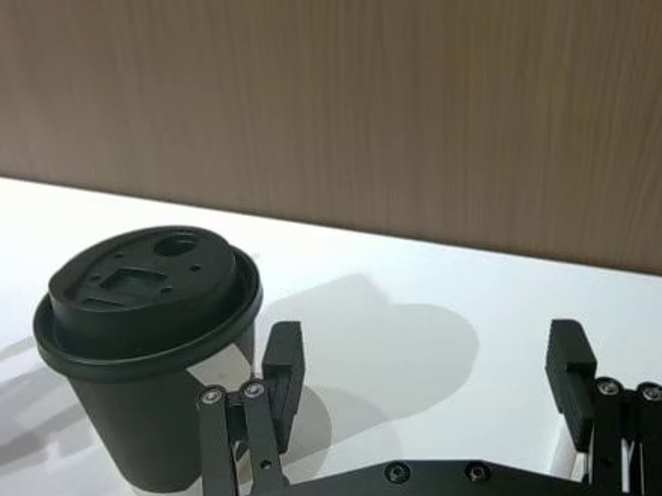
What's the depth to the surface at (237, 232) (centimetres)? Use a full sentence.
Along the camera's viewing axis, the surface at (237, 232) is 49.2 cm out.
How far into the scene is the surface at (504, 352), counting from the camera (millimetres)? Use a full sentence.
In camera coordinates, the surface at (504, 352) has a depth of 343 mm.
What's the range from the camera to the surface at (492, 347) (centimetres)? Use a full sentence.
The surface at (492, 347) sits 34.7 cm from the camera.
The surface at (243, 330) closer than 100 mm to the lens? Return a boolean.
False
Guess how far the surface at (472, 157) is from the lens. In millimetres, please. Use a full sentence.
Seen from the camera, the surface at (472, 157) lies at a depth of 410 mm.
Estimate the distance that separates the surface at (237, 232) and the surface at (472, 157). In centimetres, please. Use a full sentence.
Taking depth into account, the surface at (237, 232) and the surface at (472, 157) are 20.0 cm apart.
